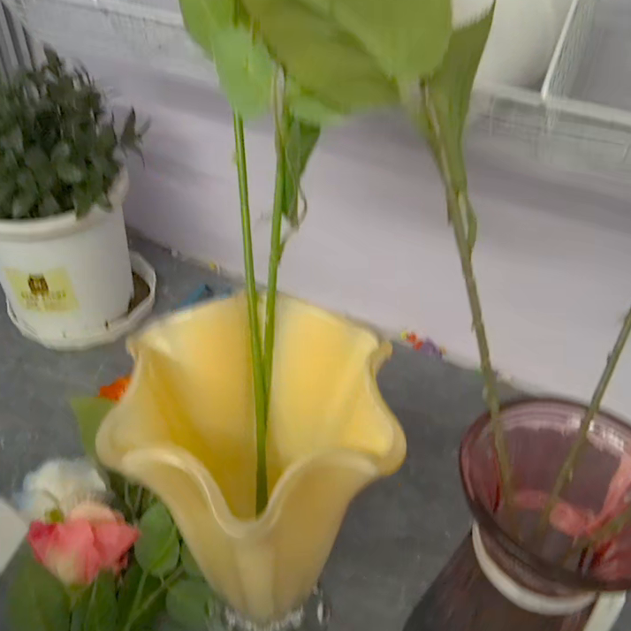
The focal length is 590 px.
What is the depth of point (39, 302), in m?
0.604
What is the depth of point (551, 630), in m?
0.290
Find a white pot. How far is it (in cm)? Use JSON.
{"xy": [63, 257], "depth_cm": 57.2}
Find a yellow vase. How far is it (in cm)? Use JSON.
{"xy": [192, 408], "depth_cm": 32.3}
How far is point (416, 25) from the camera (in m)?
0.226
